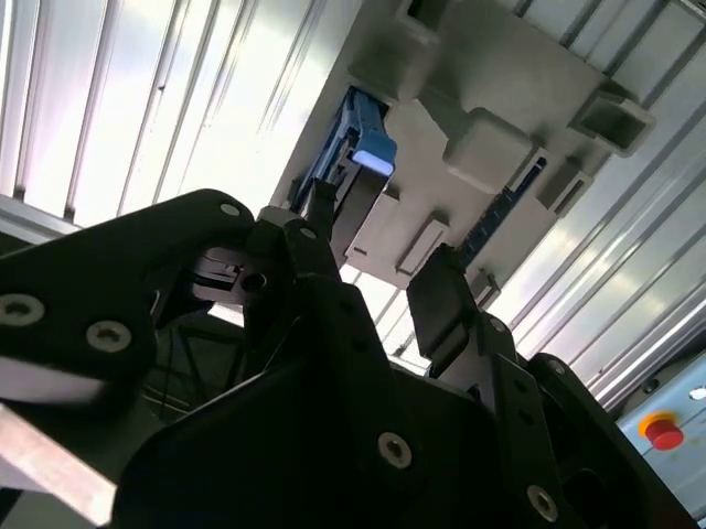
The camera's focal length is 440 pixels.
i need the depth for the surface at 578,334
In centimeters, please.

The camera is 42.3 centimeters from the surface at 578,334.

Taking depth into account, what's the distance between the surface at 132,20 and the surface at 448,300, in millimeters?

The distance is about 296 millimeters.

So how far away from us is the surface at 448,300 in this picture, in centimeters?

I'd say 13.2 centimeters.

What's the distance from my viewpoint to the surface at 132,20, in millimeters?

The depth is 292 millimeters.

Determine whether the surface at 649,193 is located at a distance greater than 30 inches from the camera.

no

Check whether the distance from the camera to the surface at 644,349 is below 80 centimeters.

yes

